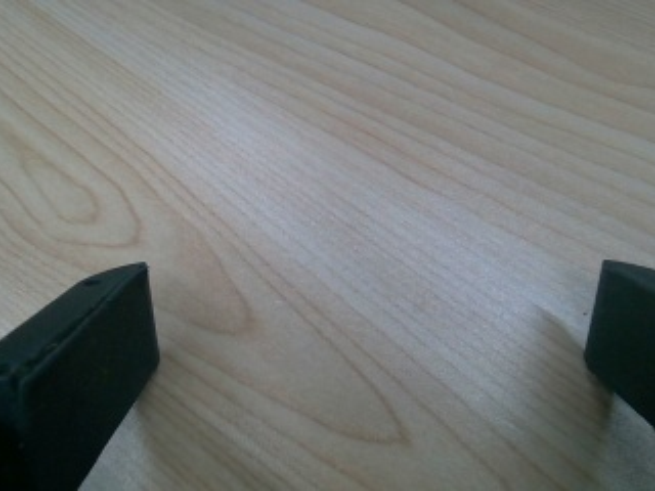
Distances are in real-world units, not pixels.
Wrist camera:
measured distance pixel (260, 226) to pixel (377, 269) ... 1.2 in
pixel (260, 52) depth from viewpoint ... 5.4 in
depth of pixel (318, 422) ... 3.5 in
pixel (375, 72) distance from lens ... 5.3 in
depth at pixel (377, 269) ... 4.1 in
